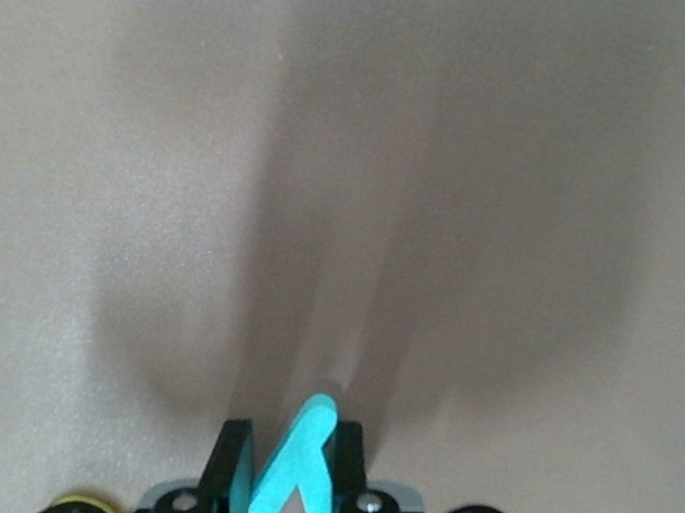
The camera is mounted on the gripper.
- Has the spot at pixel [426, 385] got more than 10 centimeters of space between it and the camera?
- yes
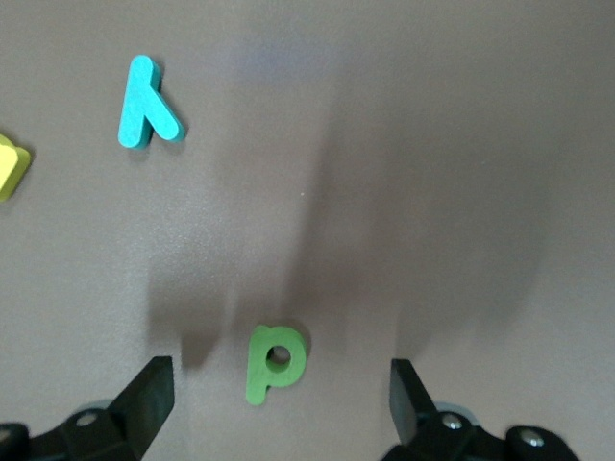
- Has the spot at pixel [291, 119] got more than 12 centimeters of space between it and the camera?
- yes
